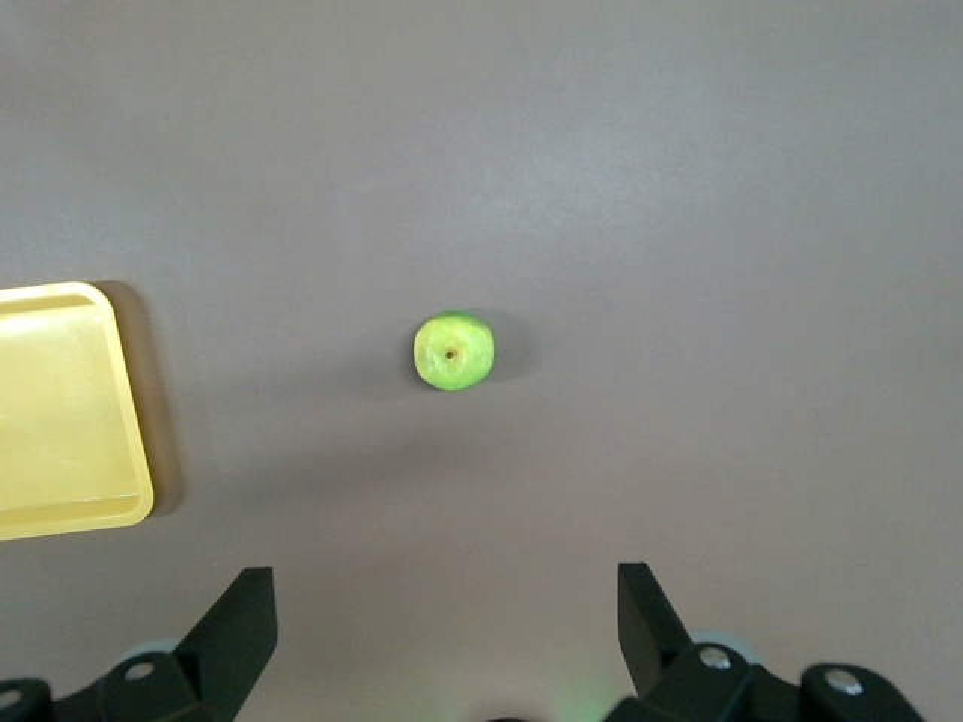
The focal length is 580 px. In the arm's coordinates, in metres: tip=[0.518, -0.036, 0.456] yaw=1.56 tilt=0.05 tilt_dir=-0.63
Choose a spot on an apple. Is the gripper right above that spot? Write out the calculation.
Apple: at (455, 349)
Spot straight below the gripper: (482, 360)
Error right in the picture ≈ -0.025 m
Error up in the picture ≈ 0.011 m
Picture right, in the arm's axes = (cos(yaw), sin(yaw)) = (cos(1.56), sin(1.56)) = (0.011, 1.000)
Picture up, in the arm's axes = (-sin(yaw), cos(yaw)) = (-1.000, 0.011)
Move = error right × picture right + error up × picture up = -0.025 × (0.011, 1.000) + 0.011 × (-1.000, 0.011) = (-0.011, -0.025) m
New position = tip + move = (0.518, -0.036) + (-0.011, -0.025) = (0.507, -0.061) m
Length of the move = √((-0.011)² + (-0.025)²) = 0.027 m
Lined up (within 0.02 m)? 0.027 ≥ 0.02, so no
